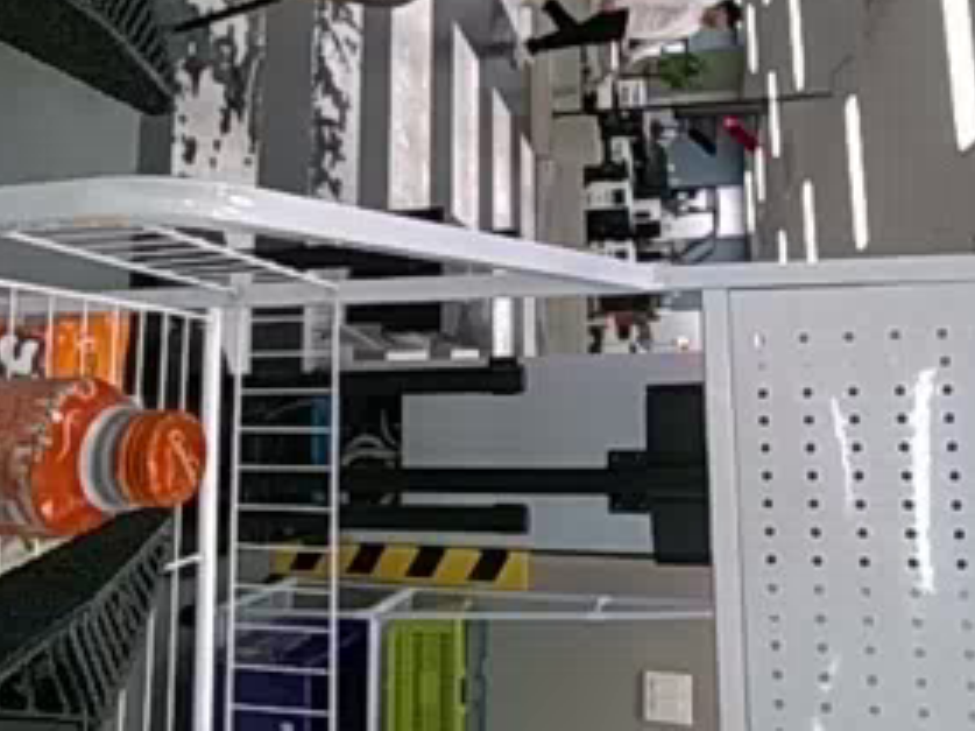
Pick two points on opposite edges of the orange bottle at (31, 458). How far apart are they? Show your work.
Actual size ≈ 5.8 cm
Edge pixels: (31, 382), (31, 533)
Size in pixels = 533 - 382 = 151 px
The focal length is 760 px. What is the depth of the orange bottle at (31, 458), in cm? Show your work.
Depth = focal length · actual size / size in pixels = 760 · 5.8 / 151 = 29.2 cm
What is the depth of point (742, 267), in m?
0.460
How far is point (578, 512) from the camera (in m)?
2.039
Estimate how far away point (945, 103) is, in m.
4.007
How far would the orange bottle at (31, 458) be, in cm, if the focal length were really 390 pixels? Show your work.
Depth = focal length · actual size / size in pixels = 390 · 5.8 / 151 = 15.0 cm
